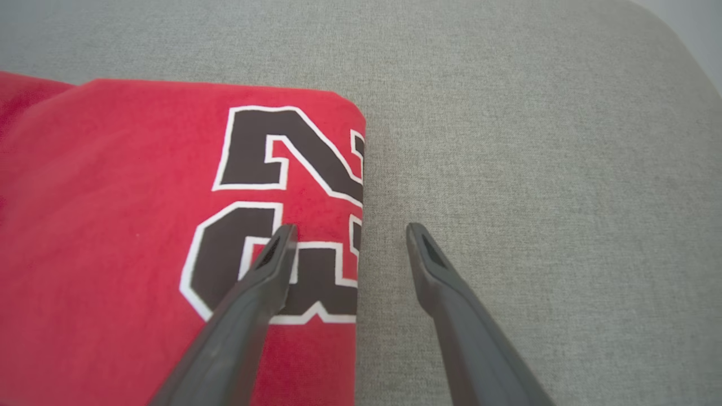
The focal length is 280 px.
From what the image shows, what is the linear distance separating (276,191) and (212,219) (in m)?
0.03

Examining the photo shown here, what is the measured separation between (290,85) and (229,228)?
11.0 centimetres

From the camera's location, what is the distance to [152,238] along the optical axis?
96 mm

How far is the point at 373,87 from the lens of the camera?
0.17 m

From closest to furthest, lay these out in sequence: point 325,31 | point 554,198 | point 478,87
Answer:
1. point 554,198
2. point 478,87
3. point 325,31

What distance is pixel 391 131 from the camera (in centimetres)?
16.0

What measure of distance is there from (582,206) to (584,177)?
0.02 meters

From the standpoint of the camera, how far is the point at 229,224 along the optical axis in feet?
0.33

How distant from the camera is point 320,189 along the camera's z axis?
0.367ft

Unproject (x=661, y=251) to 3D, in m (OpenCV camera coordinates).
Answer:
(0.161, 0.027, 0.140)

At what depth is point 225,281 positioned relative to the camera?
91 millimetres

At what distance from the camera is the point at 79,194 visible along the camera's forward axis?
10.1 cm

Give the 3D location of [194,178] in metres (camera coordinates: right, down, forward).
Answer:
(-0.065, -0.009, 0.108)

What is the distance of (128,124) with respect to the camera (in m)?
0.12

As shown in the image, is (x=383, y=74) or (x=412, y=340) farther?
(x=383, y=74)

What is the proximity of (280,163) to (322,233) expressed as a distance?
0.115ft

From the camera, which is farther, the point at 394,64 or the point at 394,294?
the point at 394,64

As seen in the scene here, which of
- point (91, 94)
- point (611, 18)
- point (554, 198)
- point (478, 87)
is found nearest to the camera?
point (91, 94)

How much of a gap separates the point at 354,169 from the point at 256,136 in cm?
4.4

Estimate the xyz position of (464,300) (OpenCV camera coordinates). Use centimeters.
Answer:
(2.7, 2.6, 7.2)

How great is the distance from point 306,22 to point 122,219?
183 millimetres

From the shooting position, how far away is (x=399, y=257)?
13.1 centimetres
